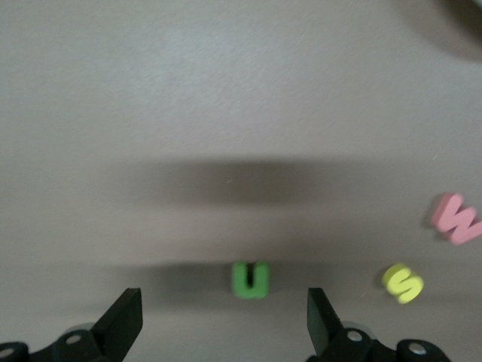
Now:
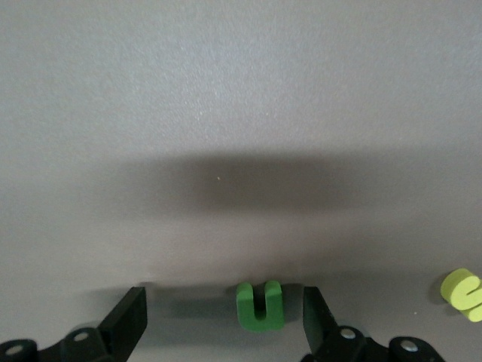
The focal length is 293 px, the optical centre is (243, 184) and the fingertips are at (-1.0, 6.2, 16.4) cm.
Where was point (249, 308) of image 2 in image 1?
[243, 280]
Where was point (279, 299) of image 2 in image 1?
[266, 275]
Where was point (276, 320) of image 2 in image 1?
[262, 290]
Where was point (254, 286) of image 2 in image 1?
[248, 264]
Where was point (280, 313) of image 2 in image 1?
[266, 285]
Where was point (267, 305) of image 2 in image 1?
[256, 278]
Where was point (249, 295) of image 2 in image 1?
[243, 271]
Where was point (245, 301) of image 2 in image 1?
[240, 274]
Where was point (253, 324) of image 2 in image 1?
[244, 292]
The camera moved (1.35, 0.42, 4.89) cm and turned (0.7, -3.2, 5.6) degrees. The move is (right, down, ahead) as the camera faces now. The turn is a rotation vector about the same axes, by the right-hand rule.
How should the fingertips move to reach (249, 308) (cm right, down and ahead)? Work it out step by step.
Match in image 1: (243, 280)
Lens distortion: small
With the camera's turn undone = (243, 280) rotated by (-0.7, 3.2, -5.6) degrees = (269, 283)
Disparity in y = 283 - 308 = -25 px
Pixels from centre = 283 - 184 = 99 px
Depth = (focal length * move down - pixels from centre * move ahead) / disparity = (293 * 0.42 - 99 * 4.89) / (-25) = (123.06 - 484.11) / (-25) = -361.05 / (-25) = 14.4 cm
Right of the camera = (x - centre x) * depth / focal length = (249 - 243) * 14.4 / 293 = 0.3 cm
Down from the camera = (y - centre y) * depth / focal length = (308 - 184) * 14.4 / 293 = 6.1 cm
From the fingertips = (right, down, depth) - fingertips = (0.3, 6.1, 14.4) - (-1.0, 6.2, 16.4) = (1.3, -0.1, -2.0) cm
Between the fingers? yes
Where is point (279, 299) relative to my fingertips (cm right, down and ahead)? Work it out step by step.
Match in image 1: (266, 275)
Lens distortion: small
With the camera's turn undone = (266, 275) rotated by (-0.7, 3.2, -5.6) degrees = (292, 276)
Disparity in y = 276 - 299 = -23 px
Pixels from centre = 276 - 184 = 92 px
Depth = (focal length * move down - pixels from centre * move ahead) / disparity = (293 * 0.42 - 92 * 4.89) / (-23) = (123.06 - 449.88) / (-23) = -326.82 / (-23) = 14.2 cm
Right of the camera = (x - centre x) * depth / focal length = (279 - 243) * 14.2 / 293 = 1.7 cm
Down from the camera = (y - centre y) * depth / focal length = (299 - 184) * 14.2 / 293 = 5.6 cm
From the fingertips = (right, down, depth) - fingertips = (1.7, 5.6, 14.2) - (-1.0, 6.2, 16.4) = (2.7, -0.6, -2.2) cm
Between the fingers? maybe
